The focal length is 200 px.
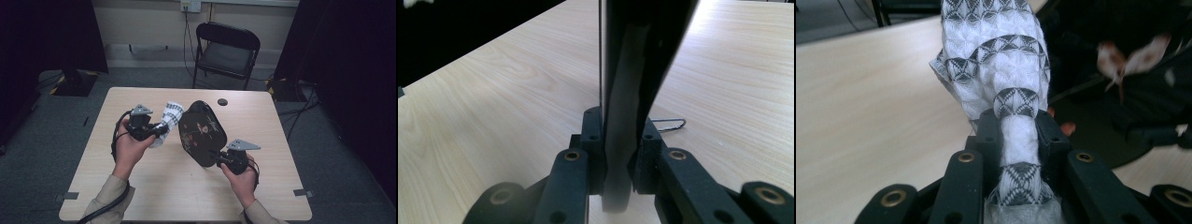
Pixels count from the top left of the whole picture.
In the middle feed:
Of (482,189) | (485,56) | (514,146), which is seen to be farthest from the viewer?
(485,56)

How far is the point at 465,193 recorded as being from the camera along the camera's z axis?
0.666 ft

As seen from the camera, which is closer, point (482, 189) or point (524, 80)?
point (482, 189)

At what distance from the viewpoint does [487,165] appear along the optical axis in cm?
22.2

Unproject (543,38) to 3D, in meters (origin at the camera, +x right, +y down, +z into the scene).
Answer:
(-0.109, -0.152, 0.421)

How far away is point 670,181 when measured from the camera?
0.064 m

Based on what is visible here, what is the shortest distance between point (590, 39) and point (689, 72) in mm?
191

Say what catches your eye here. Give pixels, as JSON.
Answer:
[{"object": "wire clip", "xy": [670, 124]}]

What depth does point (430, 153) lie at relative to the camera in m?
0.253

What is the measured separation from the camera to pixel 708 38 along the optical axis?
303 millimetres

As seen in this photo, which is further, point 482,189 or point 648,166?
point 482,189

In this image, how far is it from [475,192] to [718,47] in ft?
1.147

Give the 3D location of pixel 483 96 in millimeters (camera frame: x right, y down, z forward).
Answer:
(-176, -24, 317)

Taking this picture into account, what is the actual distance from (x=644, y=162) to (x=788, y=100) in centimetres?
22.0

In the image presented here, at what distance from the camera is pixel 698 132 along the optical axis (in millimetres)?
200

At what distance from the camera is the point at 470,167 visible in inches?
8.85

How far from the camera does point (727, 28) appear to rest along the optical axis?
0.311 metres

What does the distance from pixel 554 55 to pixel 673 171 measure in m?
0.335
